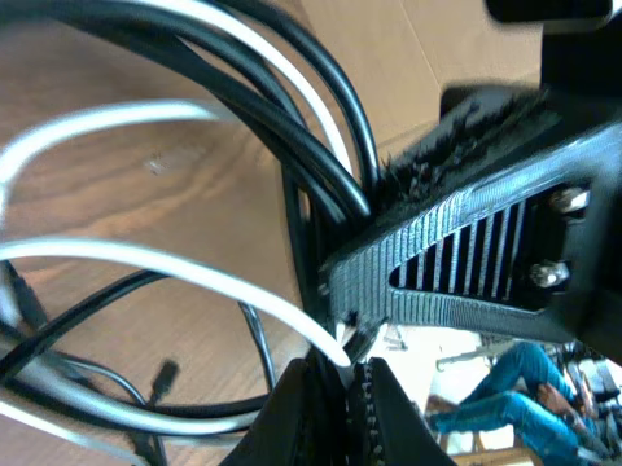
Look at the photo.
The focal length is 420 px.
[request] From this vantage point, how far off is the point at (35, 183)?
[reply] 29.4 cm
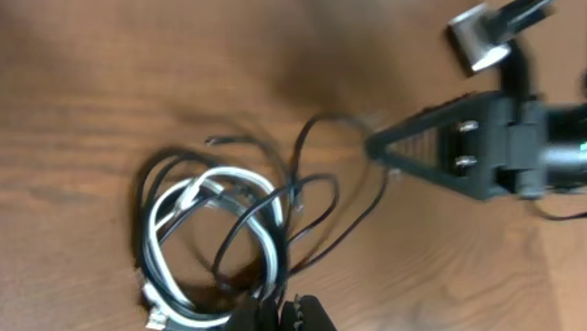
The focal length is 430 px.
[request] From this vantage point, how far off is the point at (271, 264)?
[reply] 36.0 cm
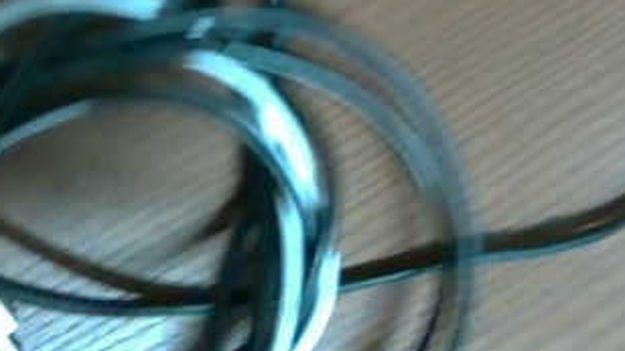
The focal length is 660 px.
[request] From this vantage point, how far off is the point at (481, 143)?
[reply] 21.2 cm
